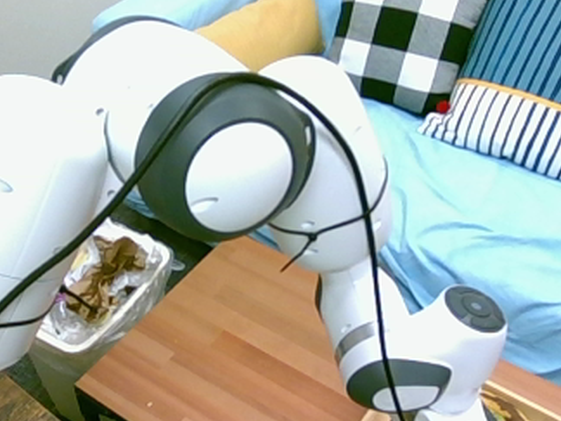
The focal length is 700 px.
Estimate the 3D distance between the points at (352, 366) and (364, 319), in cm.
5.3
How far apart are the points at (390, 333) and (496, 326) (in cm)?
10.7
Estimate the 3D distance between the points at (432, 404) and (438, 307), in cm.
10.6
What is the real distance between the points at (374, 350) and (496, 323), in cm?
12.7
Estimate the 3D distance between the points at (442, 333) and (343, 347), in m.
0.107
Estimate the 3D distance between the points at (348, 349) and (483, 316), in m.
0.144
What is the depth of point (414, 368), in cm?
72.3
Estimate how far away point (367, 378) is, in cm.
73.3
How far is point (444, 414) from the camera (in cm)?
81.0
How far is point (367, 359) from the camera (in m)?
0.739
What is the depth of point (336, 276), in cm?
57.9
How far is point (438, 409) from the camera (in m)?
0.809
